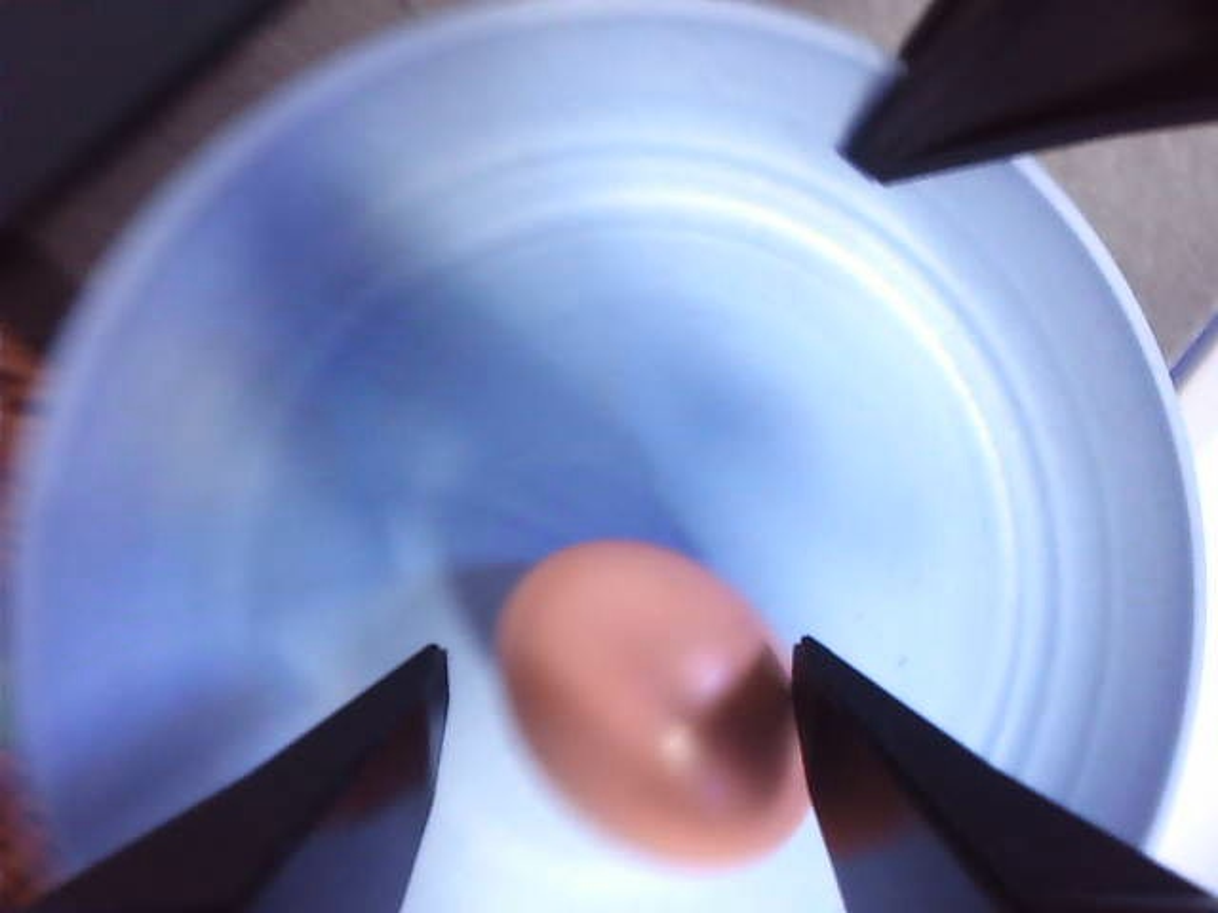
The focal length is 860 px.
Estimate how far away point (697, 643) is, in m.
0.125
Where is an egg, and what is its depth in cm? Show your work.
Pixel: (657, 704)
Opposite edges: (580, 544), (730, 864)
Size in the image = √((730 - 580)² + (864 - 544)²) = 353 px
Actual size ≈ 5.1 cm
Depth = focal length · actual size / size in the image = 860 · 5.1 / 353 = 12.4 cm
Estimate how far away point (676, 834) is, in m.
0.119
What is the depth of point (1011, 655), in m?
0.186
